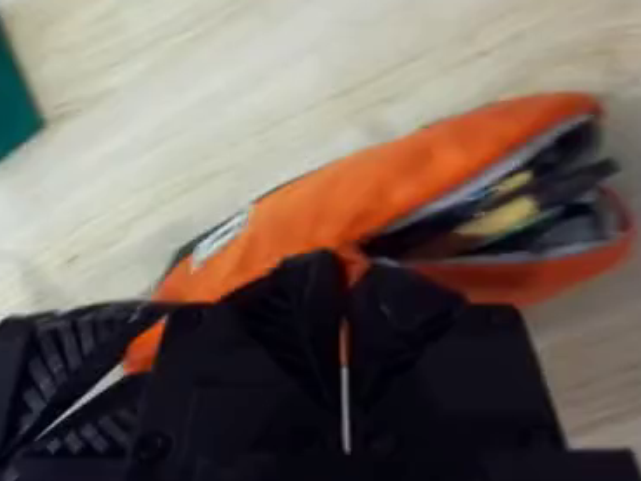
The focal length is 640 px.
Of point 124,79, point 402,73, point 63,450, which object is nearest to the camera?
point 63,450

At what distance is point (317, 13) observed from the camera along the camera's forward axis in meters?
0.34

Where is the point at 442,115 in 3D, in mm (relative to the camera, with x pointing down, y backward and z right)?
(-62, -313, 61)

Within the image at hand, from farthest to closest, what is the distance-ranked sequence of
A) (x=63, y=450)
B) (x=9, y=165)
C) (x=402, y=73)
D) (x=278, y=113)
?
1. (x=9, y=165)
2. (x=278, y=113)
3. (x=402, y=73)
4. (x=63, y=450)

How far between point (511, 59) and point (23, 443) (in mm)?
276

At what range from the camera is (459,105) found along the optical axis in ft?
1.02

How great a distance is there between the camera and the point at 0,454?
0.26 metres

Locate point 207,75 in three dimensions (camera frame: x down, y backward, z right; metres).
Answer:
(-0.094, -0.362, -0.064)

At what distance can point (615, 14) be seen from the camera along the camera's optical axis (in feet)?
0.93

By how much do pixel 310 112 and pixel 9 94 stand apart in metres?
0.21

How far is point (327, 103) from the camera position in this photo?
336mm

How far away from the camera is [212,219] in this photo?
1.185ft

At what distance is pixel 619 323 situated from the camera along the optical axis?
28.5 cm

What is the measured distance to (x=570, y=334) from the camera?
293 mm

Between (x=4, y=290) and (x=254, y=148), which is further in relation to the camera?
(x=4, y=290)

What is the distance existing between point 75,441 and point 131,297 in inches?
4.87

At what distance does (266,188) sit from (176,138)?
66 millimetres

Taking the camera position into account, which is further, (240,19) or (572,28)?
(240,19)

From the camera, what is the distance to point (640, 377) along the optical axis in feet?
0.93

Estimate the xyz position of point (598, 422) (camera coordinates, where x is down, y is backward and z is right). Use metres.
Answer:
(0.083, -0.289, 0.127)

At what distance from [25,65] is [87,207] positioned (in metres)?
0.11

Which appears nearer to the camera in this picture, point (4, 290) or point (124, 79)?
point (124, 79)

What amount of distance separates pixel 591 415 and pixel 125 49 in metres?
0.32
